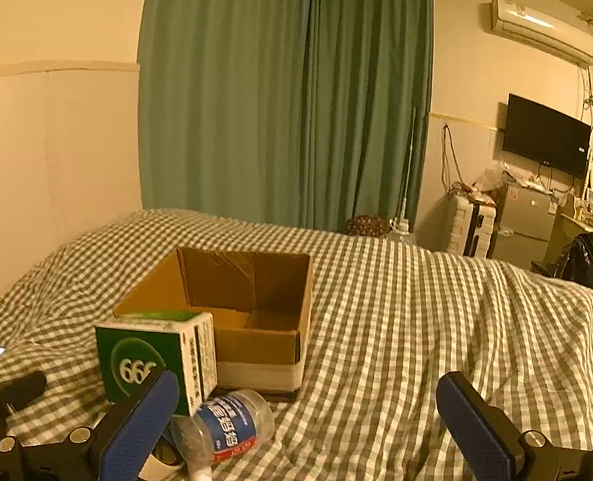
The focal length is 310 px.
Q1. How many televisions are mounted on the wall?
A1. There is one television on the wall.

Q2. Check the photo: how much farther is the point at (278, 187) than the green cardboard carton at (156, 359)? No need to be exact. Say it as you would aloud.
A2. one hundred eighty-two centimetres

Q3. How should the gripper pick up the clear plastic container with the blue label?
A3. Grip it gently around its rounded sides so the thin plastic isn't crushed and it doesn't roll away.

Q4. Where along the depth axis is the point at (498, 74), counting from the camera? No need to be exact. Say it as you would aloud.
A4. one hundred sixty-two centimetres

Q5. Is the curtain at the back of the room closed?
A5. Yes, it is closed.

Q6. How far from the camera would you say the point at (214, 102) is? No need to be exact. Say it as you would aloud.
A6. one hundred twenty-five centimetres

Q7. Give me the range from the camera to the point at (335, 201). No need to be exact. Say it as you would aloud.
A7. two hundred forty-one centimetres

